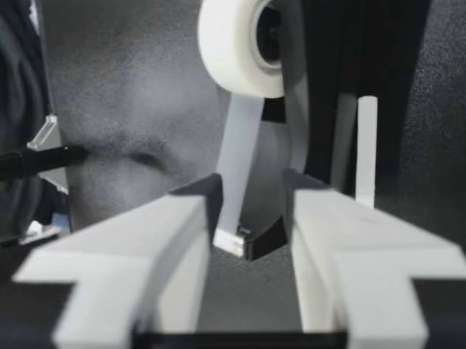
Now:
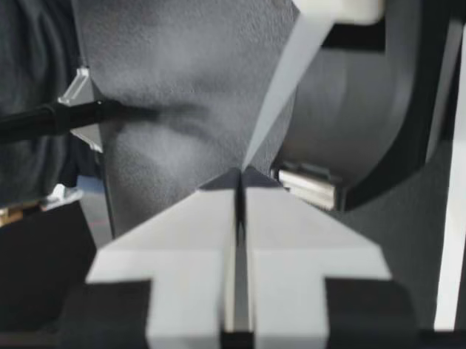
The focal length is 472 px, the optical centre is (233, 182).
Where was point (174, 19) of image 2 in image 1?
[131, 77]
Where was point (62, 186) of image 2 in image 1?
[38, 223]
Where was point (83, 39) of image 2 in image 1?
[53, 90]
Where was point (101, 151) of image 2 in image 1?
[67, 192]
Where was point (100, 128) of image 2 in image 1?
[67, 171]
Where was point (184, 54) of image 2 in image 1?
[139, 107]
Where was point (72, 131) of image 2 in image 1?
[39, 174]
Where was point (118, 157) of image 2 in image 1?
[83, 198]
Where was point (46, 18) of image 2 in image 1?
[26, 64]
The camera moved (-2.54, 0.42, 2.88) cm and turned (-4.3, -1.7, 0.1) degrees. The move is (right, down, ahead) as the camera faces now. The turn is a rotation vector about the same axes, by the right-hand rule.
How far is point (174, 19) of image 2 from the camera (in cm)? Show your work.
Match in image 1: (131, 77)
Lens distortion: small
Without the rotation = (131, 77) rotated by (4.3, 1.7, -0.1) degrees = (143, 40)
Shift in x = 143 - 174 = -31 px
Pixels from centre = 143 - 233 = -90 px
Depth = (focal length * move right - pixels from centre * move ahead) / shift = (472 * (-2.54) - (-90) * 2.88) / (-31) = (-1198.88 - (-259.2)) / (-31) = -939.68 / (-31) = 30.3 cm
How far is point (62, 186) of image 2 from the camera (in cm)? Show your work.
Match in image 1: (38, 223)
Lens distortion: small
Without the rotation = (38, 223) rotated by (4.3, 1.7, -0.1) degrees = (55, 188)
Shift in x = 55 - 62 = -7 px, too small to triangulate
Estimated depth ≈ 78.8 cm
